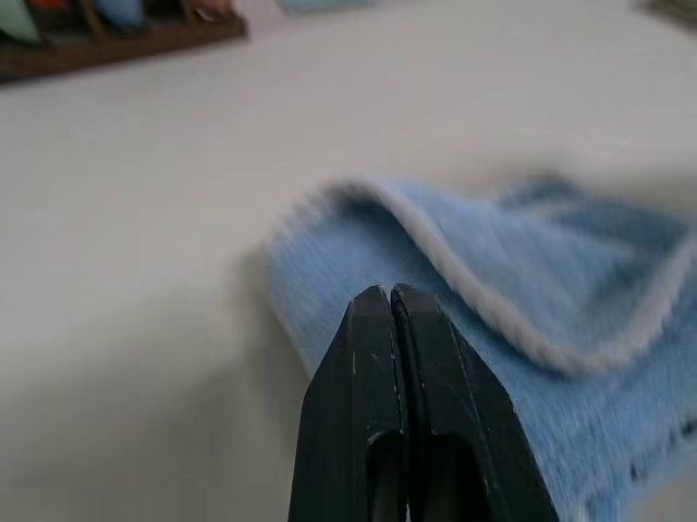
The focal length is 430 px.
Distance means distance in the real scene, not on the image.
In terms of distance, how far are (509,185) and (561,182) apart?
0.092ft

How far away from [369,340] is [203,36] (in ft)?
1.316

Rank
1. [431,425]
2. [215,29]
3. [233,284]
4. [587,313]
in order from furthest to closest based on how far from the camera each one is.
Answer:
[215,29] > [233,284] > [587,313] > [431,425]

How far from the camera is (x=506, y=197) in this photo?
0.715 ft

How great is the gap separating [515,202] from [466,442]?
7.01 inches

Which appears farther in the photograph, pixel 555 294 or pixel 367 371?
pixel 555 294

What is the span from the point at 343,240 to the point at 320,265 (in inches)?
0.50

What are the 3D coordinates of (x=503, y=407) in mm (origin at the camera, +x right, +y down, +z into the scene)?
(22, 21, 62)

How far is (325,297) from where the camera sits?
0.134 m

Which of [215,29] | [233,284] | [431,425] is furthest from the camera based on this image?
[215,29]

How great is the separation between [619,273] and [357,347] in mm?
122

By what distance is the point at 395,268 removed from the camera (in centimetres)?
14.0

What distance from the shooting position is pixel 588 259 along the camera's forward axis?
150 millimetres

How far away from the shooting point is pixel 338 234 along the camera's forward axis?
148 millimetres

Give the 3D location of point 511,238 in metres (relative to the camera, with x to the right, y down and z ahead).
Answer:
(0.056, -0.008, 0.150)

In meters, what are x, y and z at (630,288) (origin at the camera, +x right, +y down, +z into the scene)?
(0.095, 0.009, 0.144)

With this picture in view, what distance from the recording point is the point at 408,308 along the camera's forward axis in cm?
7.9

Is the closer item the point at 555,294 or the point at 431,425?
the point at 431,425

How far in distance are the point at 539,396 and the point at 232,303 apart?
0.122m

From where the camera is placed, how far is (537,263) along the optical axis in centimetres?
14.5

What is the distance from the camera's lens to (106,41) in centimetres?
34.1

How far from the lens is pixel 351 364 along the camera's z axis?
0.067 meters

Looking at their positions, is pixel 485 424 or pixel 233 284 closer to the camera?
pixel 485 424
